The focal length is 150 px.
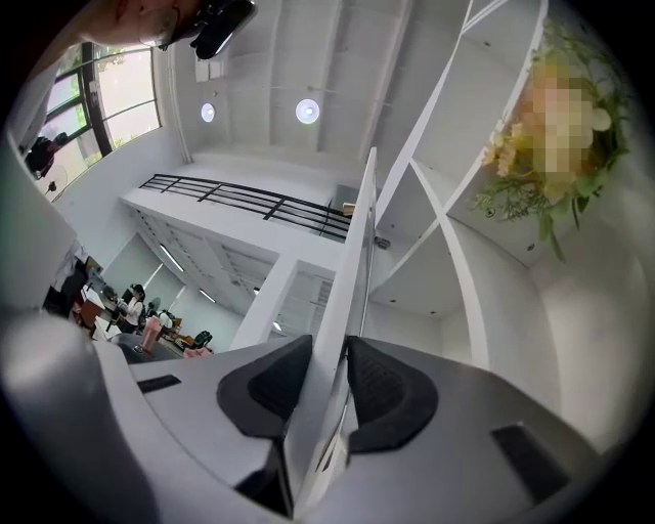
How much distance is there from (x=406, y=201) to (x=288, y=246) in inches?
60.41

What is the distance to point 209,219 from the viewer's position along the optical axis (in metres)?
1.858

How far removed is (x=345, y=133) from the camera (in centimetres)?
350.6

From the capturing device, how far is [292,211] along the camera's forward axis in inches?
99.45

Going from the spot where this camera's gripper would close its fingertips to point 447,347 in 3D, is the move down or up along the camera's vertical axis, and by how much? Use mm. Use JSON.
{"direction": "down", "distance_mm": 170}

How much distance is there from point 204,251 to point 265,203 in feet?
5.582

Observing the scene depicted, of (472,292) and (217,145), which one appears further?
(217,145)

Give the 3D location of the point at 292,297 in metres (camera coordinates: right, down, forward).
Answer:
(-0.767, 0.745, 3.067)

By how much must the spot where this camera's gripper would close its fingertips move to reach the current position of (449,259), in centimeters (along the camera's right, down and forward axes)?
(20.4, -5.6, 11.0)

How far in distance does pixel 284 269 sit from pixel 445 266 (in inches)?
60.81

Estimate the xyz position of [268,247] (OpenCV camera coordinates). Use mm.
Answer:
(-720, -164, 1748)

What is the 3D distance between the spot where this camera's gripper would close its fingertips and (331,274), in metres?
1.676

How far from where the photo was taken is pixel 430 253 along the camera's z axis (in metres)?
0.222

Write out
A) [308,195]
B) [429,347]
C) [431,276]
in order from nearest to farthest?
[431,276] → [429,347] → [308,195]

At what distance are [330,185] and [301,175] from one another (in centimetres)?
79.7

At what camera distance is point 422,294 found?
0.313 metres

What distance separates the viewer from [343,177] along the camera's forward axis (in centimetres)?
342.4

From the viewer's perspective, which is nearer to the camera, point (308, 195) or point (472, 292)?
point (472, 292)

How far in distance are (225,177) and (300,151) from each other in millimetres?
2196

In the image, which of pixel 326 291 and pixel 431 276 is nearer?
pixel 431 276

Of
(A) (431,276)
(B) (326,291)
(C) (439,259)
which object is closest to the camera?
(C) (439,259)

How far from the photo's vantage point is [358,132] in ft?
11.195

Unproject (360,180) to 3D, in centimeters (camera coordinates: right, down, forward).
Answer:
(74.2, -192.2, 340.9)

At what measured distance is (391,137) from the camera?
10.866 ft

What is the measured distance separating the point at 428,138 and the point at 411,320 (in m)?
0.501

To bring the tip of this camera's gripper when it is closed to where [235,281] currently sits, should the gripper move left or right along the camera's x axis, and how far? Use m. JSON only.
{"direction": "left", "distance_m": 2.130}

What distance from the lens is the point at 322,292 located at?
7.962 ft
